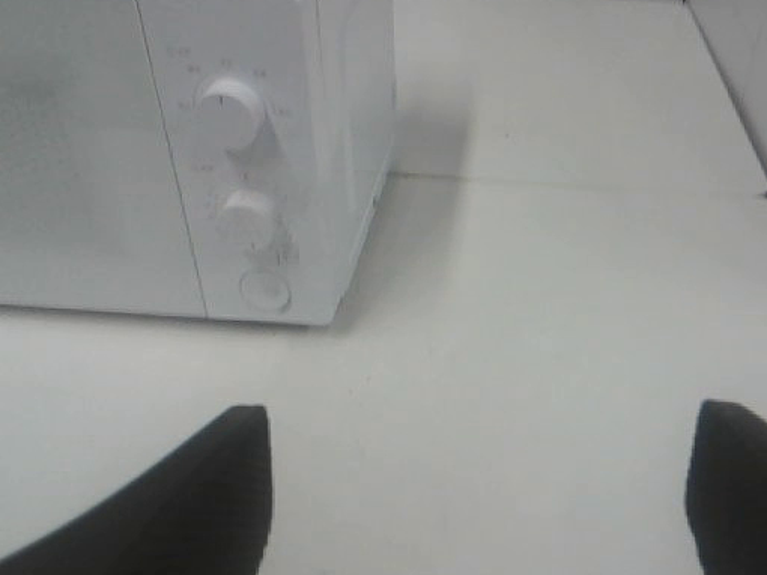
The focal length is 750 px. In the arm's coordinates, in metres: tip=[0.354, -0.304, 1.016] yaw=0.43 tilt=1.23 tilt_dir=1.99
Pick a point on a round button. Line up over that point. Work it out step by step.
Round button: pixel (263, 289)
Going straight down, the gripper lands: below the picture
Gap right in the picture ≈ -0.134 m
Gap up in the picture ≈ 0.326 m
Picture right, in the arm's axes = (cos(yaw), sin(yaw)) = (cos(0.43), sin(0.43)) = (0.909, 0.417)
Picture up, in the arm's axes = (-sin(yaw), cos(yaw)) = (-0.417, 0.909)
Move = gap right * picture right + gap up * picture up = -0.134 * (0.909, 0.417) + 0.326 * (-0.417, 0.909) = (-0.258, 0.240) m
Goal = tip + move = (0.354, -0.304) + (-0.258, 0.240) = (0.096, -0.064) m
Length of the move = sqrt((-0.258)^2 + 0.240^2) = 0.352 m
Lined up before the move (within 0.02 m)? 0.352 >= 0.02, so no
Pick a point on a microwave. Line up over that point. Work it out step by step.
Microwave: pixel (197, 79)
Going straight down, the gripper lands: below the picture
Gap right in the picture ≈ -0.153 m
Gap up in the picture ≈ 0.334 m
Picture right, in the arm's axes = (cos(yaw), sin(yaw)) = (cos(0.43), sin(0.43)) = (0.909, 0.417)
Picture up, in the arm's axes = (-sin(yaw), cos(yaw)) = (-0.417, 0.909)
Move = gap right * picture right + gap up * picture up = -0.153 * (0.909, 0.417) + 0.334 * (-0.417, 0.909) = (-0.278, 0.240) m
Goal = tip + move = (0.354, -0.304) + (-0.278, 0.240) = (0.076, -0.064) m
Length of the move = sqrt((-0.278)^2 + 0.240^2) = 0.367 m
Lined up before the move (within 0.02 m)? 0.367 >= 0.02, so no
